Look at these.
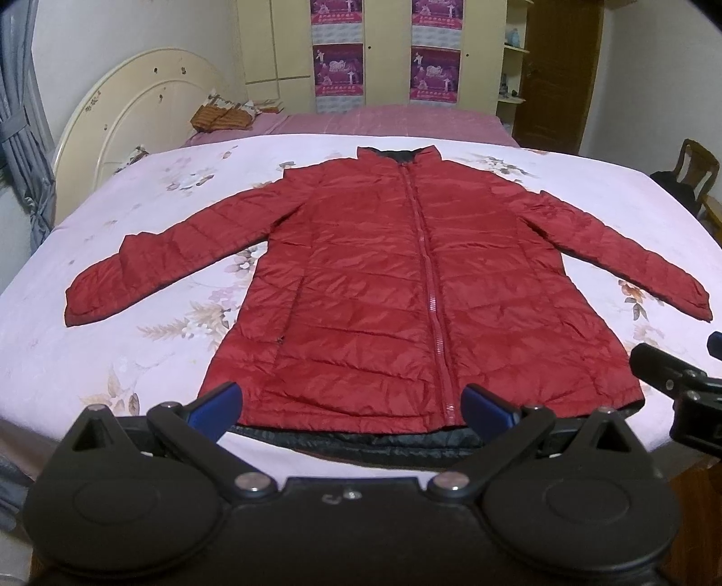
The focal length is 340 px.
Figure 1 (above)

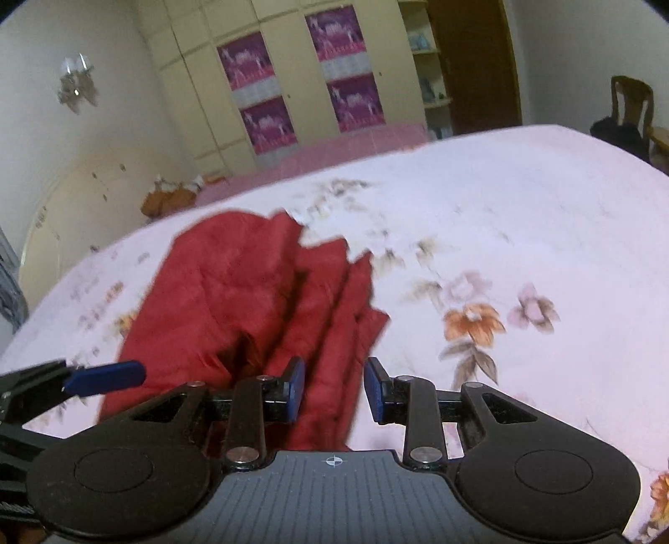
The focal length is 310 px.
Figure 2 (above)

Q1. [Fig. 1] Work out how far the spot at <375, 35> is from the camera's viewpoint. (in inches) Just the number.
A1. 73.8

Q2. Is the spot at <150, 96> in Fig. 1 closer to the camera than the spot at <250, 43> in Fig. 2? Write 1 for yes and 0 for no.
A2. 1

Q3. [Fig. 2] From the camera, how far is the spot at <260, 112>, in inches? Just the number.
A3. 86.6

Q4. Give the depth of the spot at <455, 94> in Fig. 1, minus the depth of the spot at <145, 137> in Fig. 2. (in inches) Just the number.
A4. 16.6

